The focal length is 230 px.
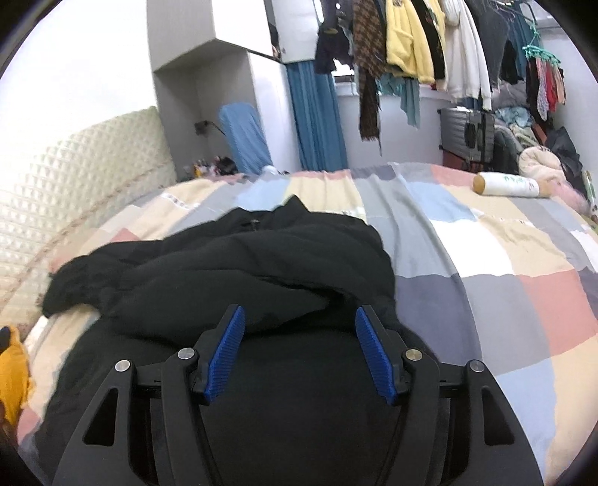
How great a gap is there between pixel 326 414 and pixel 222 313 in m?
0.136

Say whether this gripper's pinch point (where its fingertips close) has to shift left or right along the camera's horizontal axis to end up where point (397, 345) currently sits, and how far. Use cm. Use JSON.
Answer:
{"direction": "right", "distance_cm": 3.9}

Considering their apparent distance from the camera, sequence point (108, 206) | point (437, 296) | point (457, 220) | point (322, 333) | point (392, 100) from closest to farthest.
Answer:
point (322, 333), point (437, 296), point (457, 220), point (108, 206), point (392, 100)

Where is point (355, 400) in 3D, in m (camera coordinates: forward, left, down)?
(0.170, -0.053, 0.137)

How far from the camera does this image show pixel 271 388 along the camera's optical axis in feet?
0.608

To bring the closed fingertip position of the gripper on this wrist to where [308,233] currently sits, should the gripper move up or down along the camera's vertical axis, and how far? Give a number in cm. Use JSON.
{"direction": "up", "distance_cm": 5.5}

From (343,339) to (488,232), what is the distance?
406mm

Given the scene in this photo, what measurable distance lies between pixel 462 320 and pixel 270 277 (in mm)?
248

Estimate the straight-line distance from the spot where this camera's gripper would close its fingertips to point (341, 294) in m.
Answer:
0.088

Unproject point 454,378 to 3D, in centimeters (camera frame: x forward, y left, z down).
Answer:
(6.1, -5.9, 4.9)

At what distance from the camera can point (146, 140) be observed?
33.51 inches

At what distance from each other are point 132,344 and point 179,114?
1.325 meters

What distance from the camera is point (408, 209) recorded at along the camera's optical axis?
1.561ft

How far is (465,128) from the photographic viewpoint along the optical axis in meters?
1.127

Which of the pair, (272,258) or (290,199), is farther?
(290,199)

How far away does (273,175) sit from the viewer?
85.7 centimetres

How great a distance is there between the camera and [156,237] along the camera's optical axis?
1.905 feet

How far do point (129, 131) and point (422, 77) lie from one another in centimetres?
138.3

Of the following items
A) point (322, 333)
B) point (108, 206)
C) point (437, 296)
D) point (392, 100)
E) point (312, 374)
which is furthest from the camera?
point (392, 100)

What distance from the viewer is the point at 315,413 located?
162 mm

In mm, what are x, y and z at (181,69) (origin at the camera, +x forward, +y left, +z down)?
(928, 694, -1077)

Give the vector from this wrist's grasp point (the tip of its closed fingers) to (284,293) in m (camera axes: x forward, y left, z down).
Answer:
(0.086, 0.013, 0.005)

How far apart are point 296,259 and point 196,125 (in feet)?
4.659

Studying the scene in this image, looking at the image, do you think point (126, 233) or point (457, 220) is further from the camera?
point (126, 233)

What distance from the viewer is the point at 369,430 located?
14.4 centimetres

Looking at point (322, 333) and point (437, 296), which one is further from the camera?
point (437, 296)

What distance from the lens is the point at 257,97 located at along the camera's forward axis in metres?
1.128
